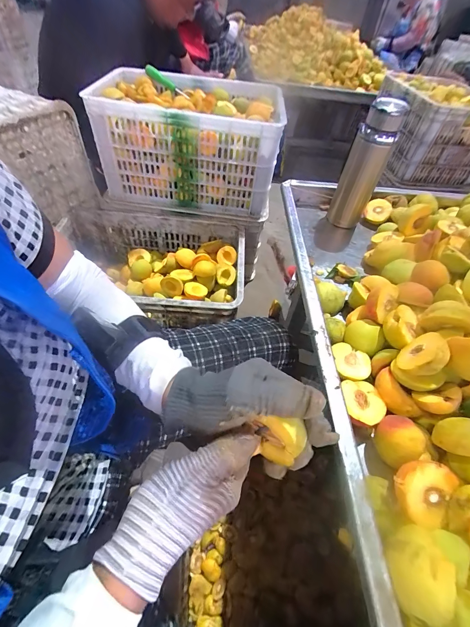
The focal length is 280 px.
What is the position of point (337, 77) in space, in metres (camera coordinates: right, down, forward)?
(0.546, -1.250, 1.501)

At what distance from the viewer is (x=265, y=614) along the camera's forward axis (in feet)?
1.667

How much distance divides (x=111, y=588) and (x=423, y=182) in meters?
1.481

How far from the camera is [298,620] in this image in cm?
51.8

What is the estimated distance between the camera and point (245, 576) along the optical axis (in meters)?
0.543

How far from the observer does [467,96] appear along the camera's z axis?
1.142 meters

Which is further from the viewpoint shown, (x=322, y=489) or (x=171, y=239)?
(x=171, y=239)

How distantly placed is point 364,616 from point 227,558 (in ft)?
0.867

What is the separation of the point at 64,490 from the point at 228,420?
171mm

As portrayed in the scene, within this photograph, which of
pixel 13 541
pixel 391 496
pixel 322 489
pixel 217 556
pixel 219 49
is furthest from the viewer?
pixel 219 49

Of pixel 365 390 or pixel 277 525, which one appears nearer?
pixel 365 390

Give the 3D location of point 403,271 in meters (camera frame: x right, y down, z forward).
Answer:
(0.300, -0.074, 0.503)

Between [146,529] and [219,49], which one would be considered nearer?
[146,529]

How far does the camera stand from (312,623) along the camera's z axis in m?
0.520

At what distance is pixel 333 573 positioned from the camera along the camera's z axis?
55.7 centimetres

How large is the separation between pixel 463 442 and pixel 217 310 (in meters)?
0.494

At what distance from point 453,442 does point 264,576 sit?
472mm

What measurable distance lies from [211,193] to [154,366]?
27.60 inches

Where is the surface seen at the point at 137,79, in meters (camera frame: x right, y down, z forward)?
(-0.286, -0.687, 0.831)

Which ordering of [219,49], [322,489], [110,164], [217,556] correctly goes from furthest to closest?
[219,49]
[110,164]
[322,489]
[217,556]

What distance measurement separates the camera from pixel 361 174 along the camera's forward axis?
586mm

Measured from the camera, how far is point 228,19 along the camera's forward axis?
51.91 inches

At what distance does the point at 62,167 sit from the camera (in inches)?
31.50
